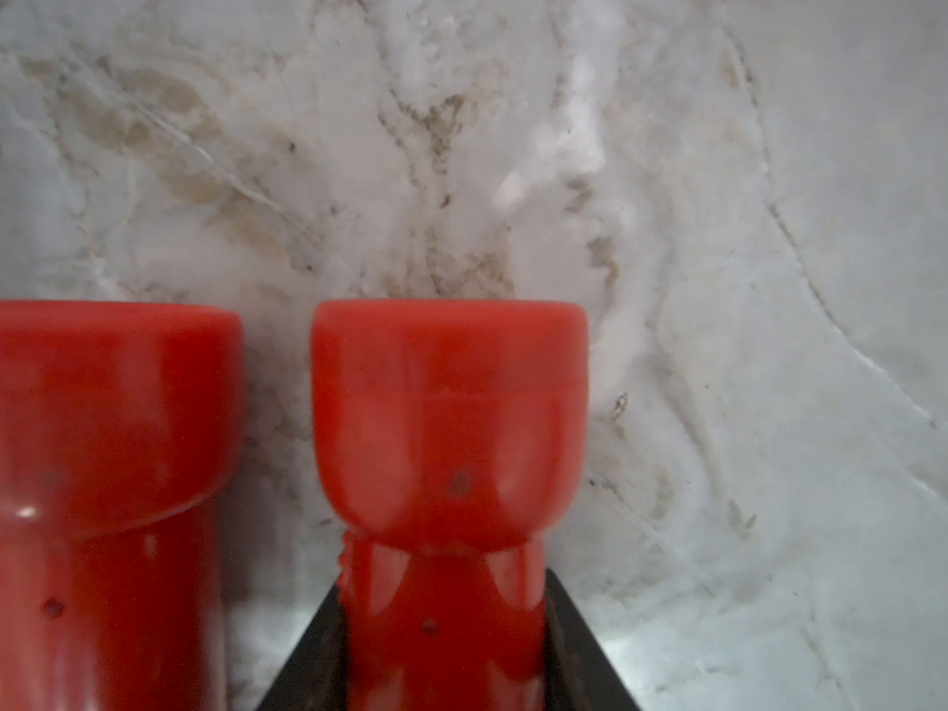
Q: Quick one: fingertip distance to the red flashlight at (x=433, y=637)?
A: 0.033 m
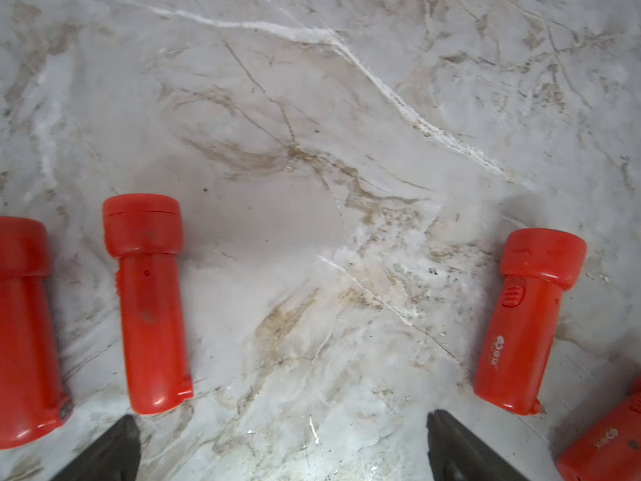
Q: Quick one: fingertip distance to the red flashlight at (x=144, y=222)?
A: 0.131 m
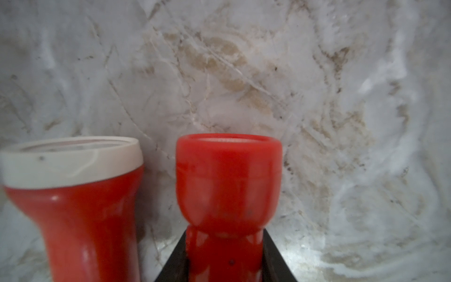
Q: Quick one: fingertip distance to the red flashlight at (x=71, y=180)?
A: 0.077 m
